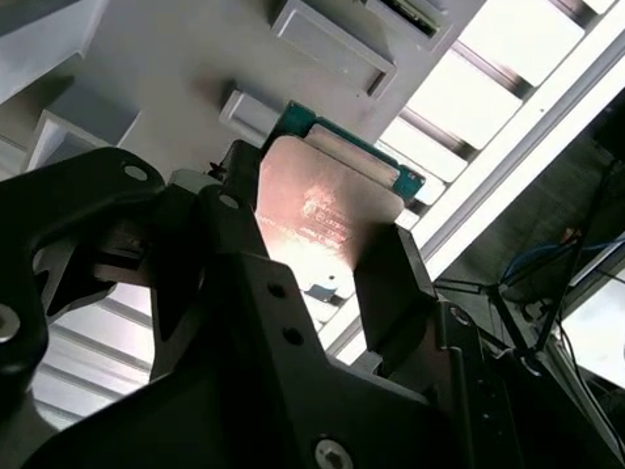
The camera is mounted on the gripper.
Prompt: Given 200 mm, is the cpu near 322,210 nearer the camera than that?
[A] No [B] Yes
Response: B

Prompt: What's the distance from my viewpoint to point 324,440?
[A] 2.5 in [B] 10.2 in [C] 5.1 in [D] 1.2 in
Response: A

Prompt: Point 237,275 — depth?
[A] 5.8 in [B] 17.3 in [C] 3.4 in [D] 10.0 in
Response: C

